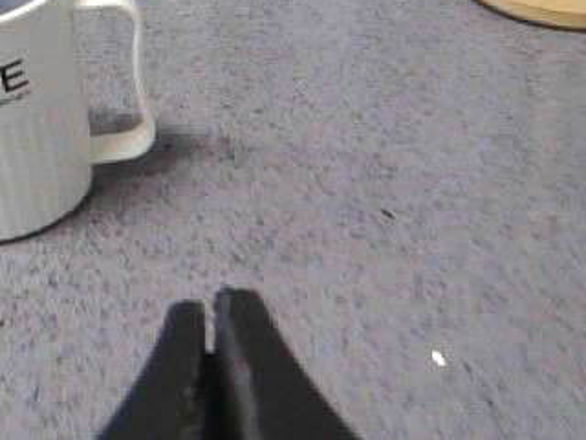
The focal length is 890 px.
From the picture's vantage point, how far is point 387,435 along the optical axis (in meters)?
0.272

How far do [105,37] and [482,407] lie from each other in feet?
0.938

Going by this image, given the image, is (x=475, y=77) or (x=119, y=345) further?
(x=475, y=77)

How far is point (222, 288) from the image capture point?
1.041 feet

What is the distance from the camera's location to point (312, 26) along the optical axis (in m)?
0.468

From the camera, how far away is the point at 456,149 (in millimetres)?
380

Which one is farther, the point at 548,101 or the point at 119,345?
the point at 548,101

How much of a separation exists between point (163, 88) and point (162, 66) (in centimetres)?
2.1

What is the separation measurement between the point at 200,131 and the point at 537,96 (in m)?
0.151

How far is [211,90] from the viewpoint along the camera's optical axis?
0.423 metres

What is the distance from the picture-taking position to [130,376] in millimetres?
288

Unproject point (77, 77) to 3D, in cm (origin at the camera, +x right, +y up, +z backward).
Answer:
(-8.0, 5.2, -32.5)

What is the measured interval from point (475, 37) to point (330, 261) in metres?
0.181

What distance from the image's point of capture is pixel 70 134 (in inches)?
12.94

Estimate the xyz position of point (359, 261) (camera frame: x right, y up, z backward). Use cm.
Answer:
(2.4, -1.4, -32.9)

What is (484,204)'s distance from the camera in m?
0.352

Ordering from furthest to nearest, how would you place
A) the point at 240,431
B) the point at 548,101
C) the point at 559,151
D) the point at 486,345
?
1. the point at 548,101
2. the point at 559,151
3. the point at 486,345
4. the point at 240,431

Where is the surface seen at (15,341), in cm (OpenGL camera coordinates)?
(-9.2, -4.1, -29.9)

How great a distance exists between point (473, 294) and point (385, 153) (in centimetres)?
8.6

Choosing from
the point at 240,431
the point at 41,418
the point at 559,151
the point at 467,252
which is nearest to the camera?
the point at 240,431

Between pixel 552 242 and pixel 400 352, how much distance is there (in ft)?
0.257

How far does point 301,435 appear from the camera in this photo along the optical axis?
0.083 metres

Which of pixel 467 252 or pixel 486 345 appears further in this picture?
pixel 467 252
